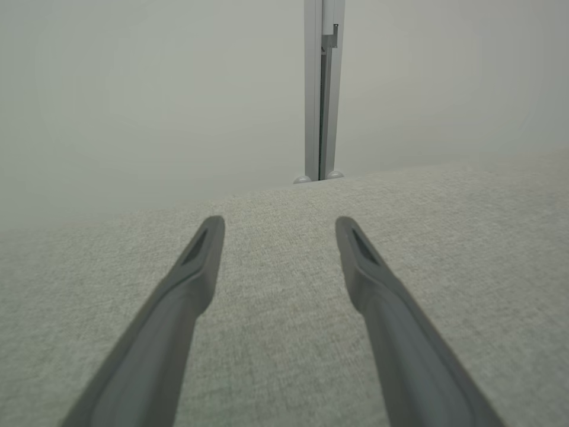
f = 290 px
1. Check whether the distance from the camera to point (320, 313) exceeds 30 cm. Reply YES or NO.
NO
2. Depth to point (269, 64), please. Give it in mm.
479 mm
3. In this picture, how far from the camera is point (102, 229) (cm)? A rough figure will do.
22 cm
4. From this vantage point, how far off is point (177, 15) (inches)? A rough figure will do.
16 in
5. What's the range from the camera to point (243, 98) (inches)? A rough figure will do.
20 in
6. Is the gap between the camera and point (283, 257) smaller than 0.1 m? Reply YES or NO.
NO
